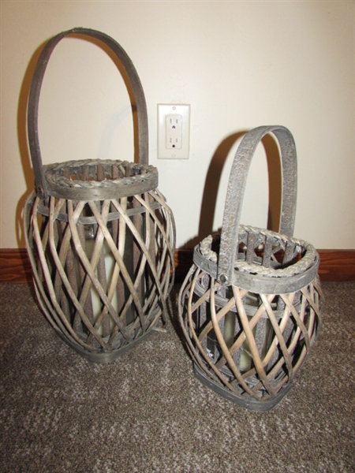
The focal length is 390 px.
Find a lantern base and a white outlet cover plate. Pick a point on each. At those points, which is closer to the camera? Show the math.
Lantern base: pixel (106, 354), depth ≈ 67.9 cm
White outlet cover plate: pixel (162, 131), depth ≈ 83.6 cm
Comparison: 67.9 < 83.6
Closer: lantern base
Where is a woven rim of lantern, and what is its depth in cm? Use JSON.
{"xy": [258, 270], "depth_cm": 51.6}
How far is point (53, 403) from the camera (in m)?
0.62
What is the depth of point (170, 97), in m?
0.82
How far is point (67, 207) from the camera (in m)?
0.59
